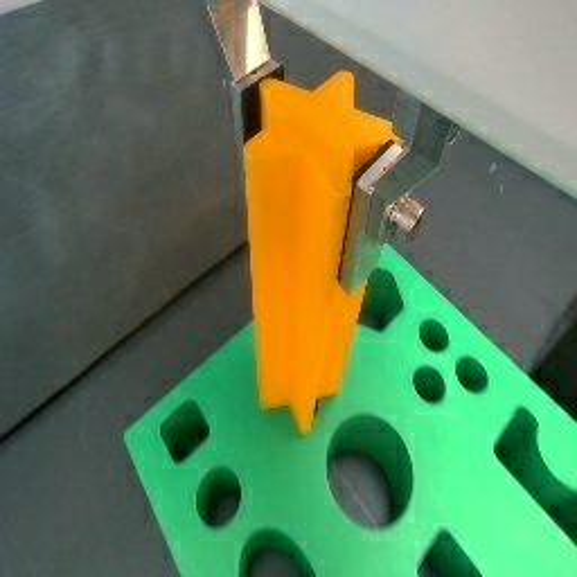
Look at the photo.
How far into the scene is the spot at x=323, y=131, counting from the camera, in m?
0.116 m.
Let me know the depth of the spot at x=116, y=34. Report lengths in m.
0.299 m.
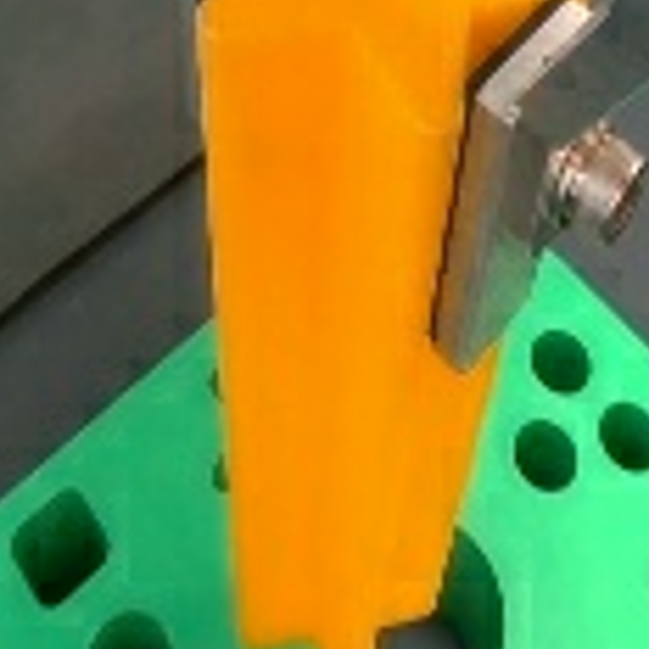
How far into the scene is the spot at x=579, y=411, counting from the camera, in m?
0.313 m.
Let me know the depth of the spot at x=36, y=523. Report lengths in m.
0.289 m.
